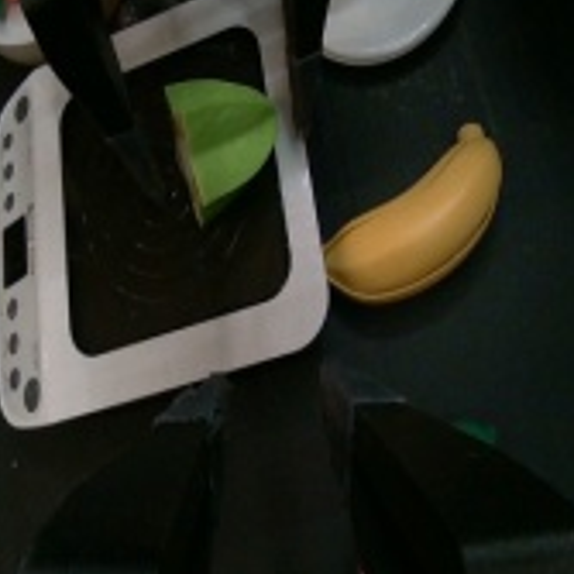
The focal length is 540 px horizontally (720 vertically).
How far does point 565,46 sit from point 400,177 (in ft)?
0.308

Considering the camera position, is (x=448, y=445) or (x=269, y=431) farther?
(x=269, y=431)

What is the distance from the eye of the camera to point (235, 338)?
24.1cm

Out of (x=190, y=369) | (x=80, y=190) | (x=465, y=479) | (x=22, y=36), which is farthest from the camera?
(x=22, y=36)

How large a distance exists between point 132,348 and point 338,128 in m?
0.138

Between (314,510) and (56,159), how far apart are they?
191 mm

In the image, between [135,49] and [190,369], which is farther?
[135,49]

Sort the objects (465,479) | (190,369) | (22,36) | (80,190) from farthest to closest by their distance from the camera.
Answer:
(22,36) → (80,190) → (190,369) → (465,479)

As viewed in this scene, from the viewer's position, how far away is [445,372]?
0.254m

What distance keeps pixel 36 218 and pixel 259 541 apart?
6.72 inches

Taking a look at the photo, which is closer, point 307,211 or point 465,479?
point 465,479

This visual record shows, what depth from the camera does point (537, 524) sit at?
75mm

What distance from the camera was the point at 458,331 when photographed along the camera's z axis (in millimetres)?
257

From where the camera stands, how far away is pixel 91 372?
25.0 centimetres

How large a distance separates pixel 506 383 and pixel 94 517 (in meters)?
0.213

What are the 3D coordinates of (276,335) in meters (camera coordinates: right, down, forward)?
(-0.005, 0.016, 0.238)

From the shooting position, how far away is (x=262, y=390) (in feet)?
0.878

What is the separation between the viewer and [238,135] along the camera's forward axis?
9.46 inches

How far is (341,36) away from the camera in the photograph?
0.293 meters

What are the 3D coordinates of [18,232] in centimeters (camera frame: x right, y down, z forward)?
(-14.5, -2.2, 28.3)

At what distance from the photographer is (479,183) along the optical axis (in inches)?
9.76

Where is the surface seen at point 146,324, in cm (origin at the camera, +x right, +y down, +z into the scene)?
(-6.7, 1.3, 25.3)

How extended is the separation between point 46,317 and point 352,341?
0.501 feet
